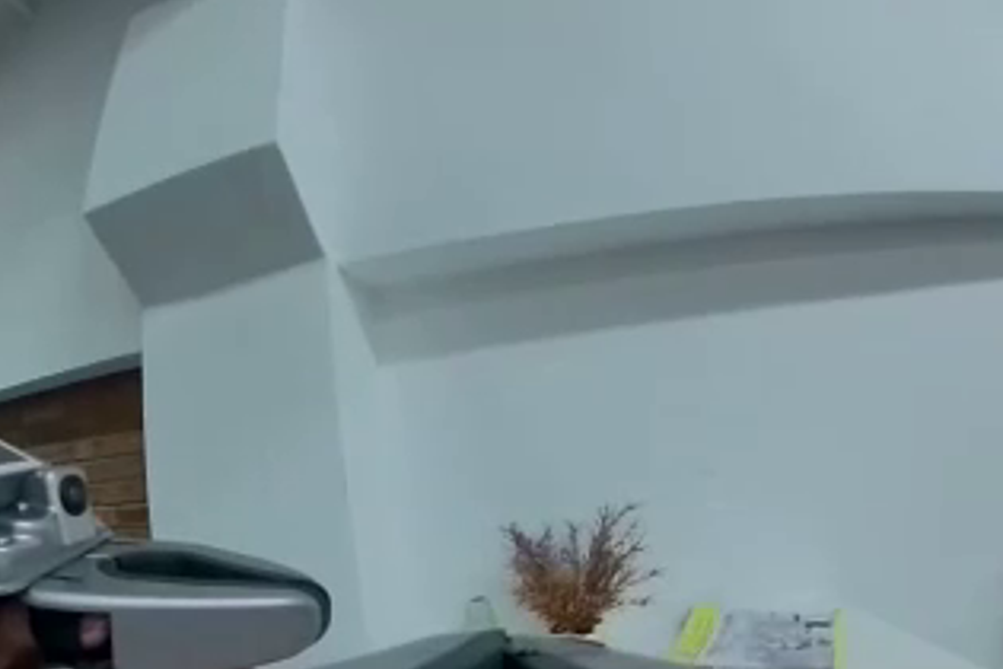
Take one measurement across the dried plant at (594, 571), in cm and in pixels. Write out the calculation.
True size ~ 20.3 cm
Edge pixels: (513, 588), (641, 562)
Size in pixels = sqrt((641 - 513)**2 + (588 - 562)**2) = 131 px
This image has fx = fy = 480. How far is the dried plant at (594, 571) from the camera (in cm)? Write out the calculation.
Depth = focal length * true size / size in pixels = 480 * 20.3 / 131 = 74.4 cm
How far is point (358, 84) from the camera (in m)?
0.793
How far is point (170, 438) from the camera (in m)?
0.733
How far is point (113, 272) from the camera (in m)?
0.841
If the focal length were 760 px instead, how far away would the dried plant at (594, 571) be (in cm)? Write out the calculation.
Depth = focal length * true size / size in pixels = 760 * 20.3 / 131 = 117.8 cm
